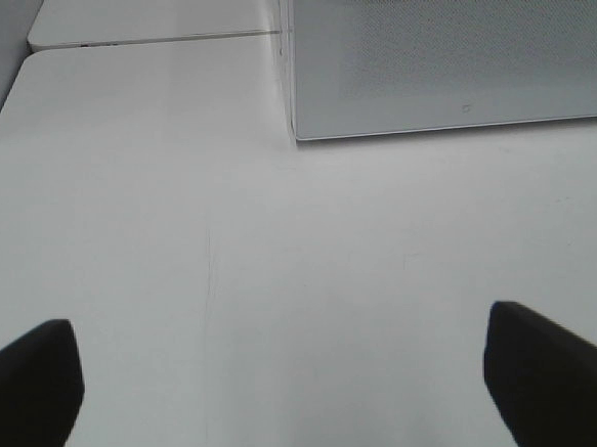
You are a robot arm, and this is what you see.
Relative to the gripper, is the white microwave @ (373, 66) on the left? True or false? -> false
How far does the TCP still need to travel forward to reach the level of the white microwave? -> 38.6 centimetres
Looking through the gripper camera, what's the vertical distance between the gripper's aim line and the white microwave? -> 4.1 centimetres up
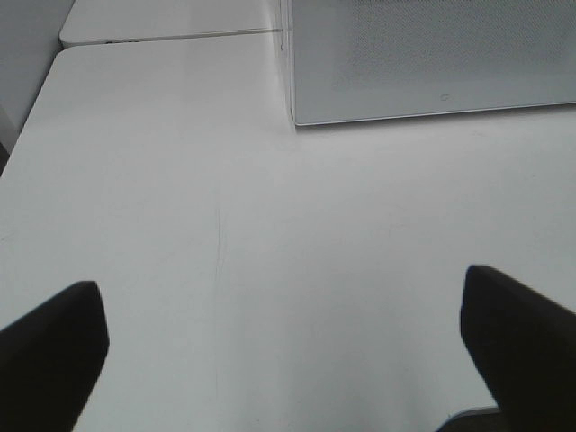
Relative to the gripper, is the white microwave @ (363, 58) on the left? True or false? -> false
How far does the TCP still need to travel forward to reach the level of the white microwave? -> 40.3 centimetres
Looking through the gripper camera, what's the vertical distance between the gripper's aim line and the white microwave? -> 4.0 centimetres up
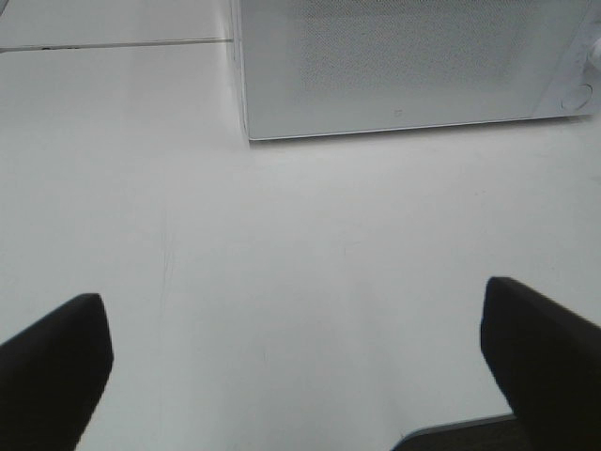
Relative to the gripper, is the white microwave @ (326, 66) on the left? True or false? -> false
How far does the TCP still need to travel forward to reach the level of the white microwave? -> 38.8 centimetres
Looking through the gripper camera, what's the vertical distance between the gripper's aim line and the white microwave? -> 3.7 centimetres up
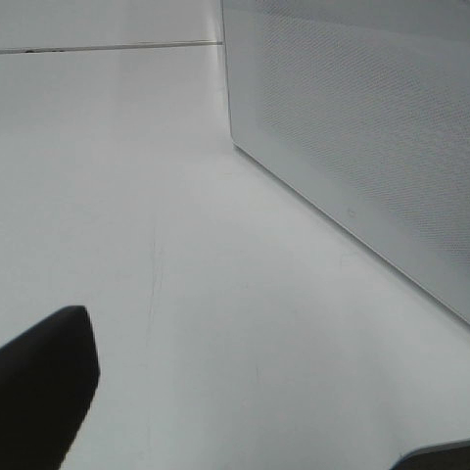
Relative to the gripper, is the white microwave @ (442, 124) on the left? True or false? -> false
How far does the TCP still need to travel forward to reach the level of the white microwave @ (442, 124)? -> 21.5 centimetres
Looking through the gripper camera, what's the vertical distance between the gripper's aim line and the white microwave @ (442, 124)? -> 1.4 centimetres up
